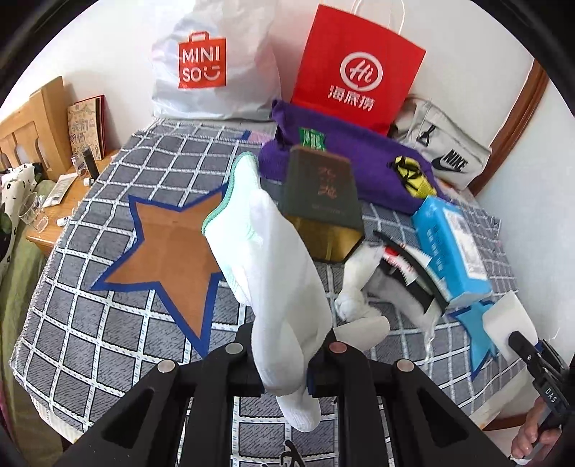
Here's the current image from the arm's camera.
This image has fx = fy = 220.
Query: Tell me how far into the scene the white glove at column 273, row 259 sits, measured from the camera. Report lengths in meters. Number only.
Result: 0.088
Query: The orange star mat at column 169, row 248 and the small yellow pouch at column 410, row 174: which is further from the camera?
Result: small yellow pouch
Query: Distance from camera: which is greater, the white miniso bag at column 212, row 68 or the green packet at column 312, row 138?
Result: green packet
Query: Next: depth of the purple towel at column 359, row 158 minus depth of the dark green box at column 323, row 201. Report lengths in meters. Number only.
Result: 0.179
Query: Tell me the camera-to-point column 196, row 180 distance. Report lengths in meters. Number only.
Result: 0.260
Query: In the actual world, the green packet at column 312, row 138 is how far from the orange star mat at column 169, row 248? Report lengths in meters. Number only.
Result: 0.300
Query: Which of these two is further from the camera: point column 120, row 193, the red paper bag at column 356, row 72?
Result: red paper bag at column 356, row 72
